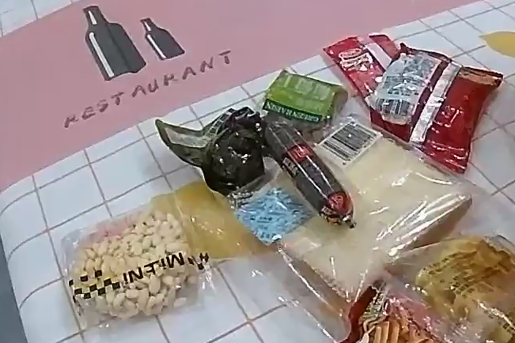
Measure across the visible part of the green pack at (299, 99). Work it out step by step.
True size ≈ 5.7 cm
Edges: (266, 90), (338, 111)
Apparent size = √((338 − 266)² + (111 − 90)²) = 75 px
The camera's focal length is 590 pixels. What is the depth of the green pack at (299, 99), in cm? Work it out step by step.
Distance = focal length × true size / apparent size = 590 × 5.7 / 75 = 44.8 cm
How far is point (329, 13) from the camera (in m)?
0.56
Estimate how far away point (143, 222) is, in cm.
36.5
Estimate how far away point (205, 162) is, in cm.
39.7
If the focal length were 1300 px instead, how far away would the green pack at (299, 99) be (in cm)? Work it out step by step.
Distance = focal length × true size / apparent size = 1300 × 5.7 / 75 = 98.8 cm
